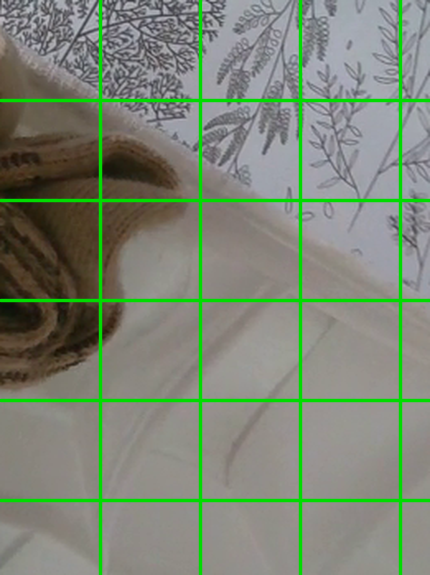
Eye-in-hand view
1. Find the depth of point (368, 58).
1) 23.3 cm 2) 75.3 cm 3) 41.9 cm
1
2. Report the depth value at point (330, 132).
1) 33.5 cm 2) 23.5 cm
2
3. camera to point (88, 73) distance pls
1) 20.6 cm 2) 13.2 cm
1
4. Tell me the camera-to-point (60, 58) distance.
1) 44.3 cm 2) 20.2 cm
2
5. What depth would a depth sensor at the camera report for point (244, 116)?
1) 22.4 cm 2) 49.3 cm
1
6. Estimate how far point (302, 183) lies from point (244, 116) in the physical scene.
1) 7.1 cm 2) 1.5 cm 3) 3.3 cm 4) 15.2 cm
3
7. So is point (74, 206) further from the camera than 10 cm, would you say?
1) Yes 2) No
2
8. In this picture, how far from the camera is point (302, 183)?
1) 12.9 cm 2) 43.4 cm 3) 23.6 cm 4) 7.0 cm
3
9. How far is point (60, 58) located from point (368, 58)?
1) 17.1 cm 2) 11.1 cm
2
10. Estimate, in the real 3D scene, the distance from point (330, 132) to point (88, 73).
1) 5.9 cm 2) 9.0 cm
2
